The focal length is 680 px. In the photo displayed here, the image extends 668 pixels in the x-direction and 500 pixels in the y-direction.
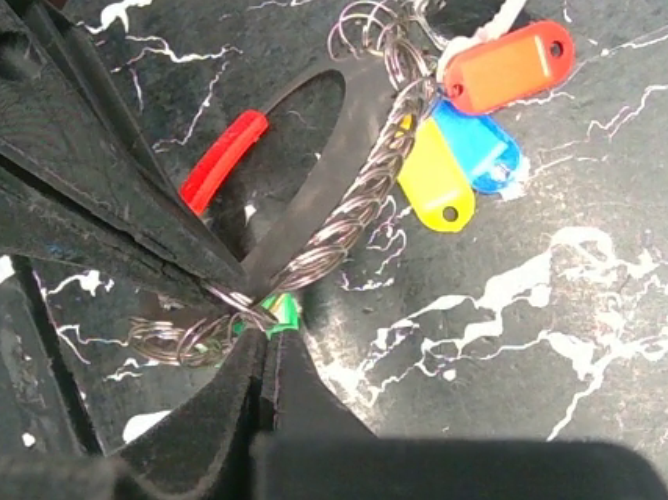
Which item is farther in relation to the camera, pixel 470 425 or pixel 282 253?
pixel 470 425

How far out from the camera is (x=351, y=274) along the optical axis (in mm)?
259

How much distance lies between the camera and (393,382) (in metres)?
0.257

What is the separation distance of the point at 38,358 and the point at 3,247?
175mm

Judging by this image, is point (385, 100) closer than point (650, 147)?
Yes

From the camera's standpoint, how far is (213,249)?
15.7cm

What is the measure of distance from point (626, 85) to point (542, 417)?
122 mm

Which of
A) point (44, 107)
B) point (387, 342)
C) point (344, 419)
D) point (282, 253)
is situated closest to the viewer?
point (344, 419)

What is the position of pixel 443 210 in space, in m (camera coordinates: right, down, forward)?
(0.038, -0.014, 0.241)

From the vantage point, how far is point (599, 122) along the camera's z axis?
0.799 ft

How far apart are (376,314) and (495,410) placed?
5.6cm

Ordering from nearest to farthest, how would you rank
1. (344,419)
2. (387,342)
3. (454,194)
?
1. (344,419)
2. (454,194)
3. (387,342)

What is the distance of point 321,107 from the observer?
259 mm

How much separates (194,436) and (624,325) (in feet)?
0.657

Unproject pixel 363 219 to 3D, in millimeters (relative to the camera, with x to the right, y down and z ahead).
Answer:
(8, -8, 179)

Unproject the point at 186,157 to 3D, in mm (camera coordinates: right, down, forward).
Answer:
(-59, -37, 268)

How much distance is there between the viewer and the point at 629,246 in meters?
0.243

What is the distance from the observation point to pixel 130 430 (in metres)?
0.274

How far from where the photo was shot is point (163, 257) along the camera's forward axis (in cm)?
15.0

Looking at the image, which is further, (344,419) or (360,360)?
(360,360)

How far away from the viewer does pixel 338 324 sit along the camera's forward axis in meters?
0.260

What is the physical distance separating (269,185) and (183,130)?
4.2cm

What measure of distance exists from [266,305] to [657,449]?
0.160m
